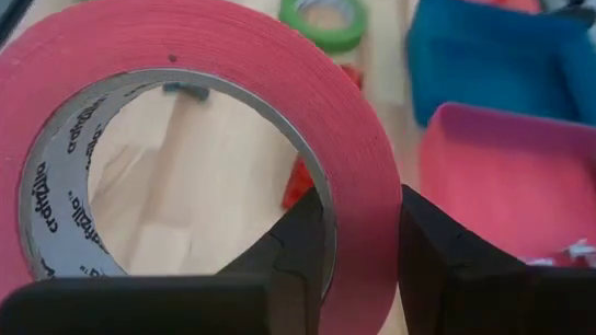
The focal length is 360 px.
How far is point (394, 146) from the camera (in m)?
0.421
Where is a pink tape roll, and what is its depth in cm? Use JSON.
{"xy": [145, 36], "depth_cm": 7.8}
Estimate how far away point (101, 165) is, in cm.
34.5
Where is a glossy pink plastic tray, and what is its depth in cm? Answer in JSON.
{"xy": [545, 183], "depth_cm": 43.6}
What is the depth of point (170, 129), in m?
0.377
